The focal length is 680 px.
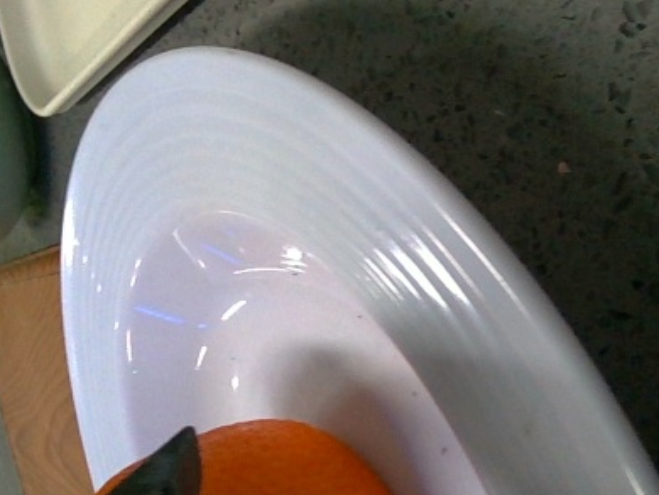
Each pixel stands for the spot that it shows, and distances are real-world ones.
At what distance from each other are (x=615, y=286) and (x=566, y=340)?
3.2 cm

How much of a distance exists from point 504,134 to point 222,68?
44mm

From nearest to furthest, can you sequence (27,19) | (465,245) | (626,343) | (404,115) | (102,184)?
(465,245)
(626,343)
(404,115)
(102,184)
(27,19)

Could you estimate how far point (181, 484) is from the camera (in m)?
0.086

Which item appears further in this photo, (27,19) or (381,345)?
(27,19)

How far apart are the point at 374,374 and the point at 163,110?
64mm

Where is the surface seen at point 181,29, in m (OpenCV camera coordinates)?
(-0.038, -0.056, 0.179)

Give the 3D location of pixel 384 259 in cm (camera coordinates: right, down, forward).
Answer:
(0.7, 0.2, 8.3)

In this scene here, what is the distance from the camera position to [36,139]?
0.317 metres

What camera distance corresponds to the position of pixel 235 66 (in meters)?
0.100

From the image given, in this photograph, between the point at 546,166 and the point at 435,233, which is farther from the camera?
the point at 546,166

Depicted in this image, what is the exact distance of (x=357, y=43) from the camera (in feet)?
0.417

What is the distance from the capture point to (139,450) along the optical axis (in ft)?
0.665

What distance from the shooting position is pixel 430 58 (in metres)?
0.113

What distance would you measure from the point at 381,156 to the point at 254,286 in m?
0.082

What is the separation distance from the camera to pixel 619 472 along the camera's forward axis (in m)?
0.062

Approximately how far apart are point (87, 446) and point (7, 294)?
19.2 cm

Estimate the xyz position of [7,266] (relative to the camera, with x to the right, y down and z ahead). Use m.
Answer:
(-0.176, 0.011, 0.377)

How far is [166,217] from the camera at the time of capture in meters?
0.144

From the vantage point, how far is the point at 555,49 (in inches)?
3.70

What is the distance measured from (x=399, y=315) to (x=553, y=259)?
0.100 feet

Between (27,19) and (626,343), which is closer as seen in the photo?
(626,343)

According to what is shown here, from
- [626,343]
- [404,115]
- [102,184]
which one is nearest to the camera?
[626,343]
